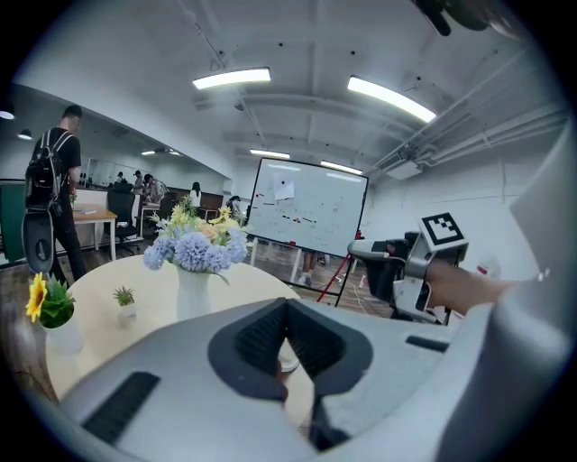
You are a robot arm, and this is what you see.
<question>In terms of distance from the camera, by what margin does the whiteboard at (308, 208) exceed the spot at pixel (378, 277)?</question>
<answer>1.17 metres</answer>
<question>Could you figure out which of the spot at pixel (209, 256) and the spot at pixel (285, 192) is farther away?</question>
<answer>The spot at pixel (285, 192)</answer>
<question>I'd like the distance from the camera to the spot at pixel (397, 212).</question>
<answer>3.14 metres</answer>
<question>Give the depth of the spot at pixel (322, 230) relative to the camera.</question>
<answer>1.35 metres</answer>
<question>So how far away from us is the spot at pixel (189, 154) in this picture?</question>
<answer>2.61 metres</answer>
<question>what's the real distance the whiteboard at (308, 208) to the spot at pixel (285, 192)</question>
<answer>0.30 metres</answer>
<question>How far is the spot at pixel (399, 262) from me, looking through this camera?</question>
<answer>0.16 metres</answer>
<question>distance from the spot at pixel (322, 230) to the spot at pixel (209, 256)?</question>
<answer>1.26 metres</answer>
